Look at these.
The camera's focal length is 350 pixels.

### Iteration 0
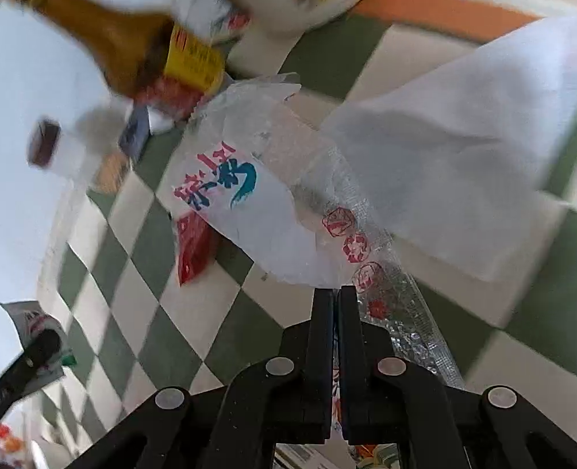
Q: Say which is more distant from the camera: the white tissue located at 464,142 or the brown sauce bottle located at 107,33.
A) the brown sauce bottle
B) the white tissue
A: A
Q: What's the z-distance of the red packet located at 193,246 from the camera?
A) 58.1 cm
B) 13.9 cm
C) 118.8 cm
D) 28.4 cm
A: D
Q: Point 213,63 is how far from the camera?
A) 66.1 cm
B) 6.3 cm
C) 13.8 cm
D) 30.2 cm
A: D

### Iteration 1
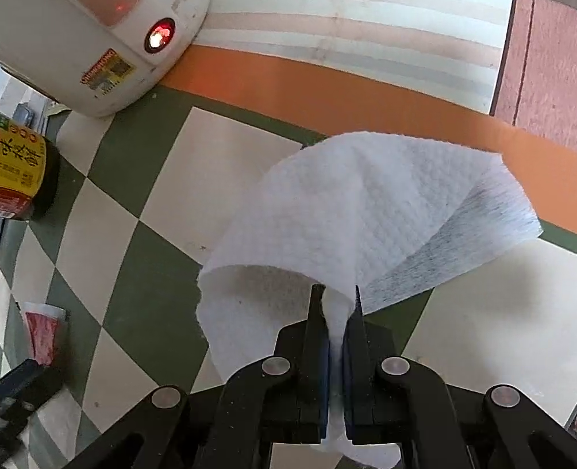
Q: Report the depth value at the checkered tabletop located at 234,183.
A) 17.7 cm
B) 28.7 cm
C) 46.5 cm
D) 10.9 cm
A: A
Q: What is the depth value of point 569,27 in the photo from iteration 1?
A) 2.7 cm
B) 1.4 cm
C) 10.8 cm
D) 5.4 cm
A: C
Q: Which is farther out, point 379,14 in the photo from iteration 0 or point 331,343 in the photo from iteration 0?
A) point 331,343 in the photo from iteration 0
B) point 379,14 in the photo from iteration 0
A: B
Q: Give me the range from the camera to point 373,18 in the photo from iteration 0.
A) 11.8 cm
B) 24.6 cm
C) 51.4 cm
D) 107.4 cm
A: B
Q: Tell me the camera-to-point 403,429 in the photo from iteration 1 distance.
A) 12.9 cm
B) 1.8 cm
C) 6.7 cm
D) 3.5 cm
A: C
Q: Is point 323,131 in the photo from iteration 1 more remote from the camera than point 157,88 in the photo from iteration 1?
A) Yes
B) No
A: B
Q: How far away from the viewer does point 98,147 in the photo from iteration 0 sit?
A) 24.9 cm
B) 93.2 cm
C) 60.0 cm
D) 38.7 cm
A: D
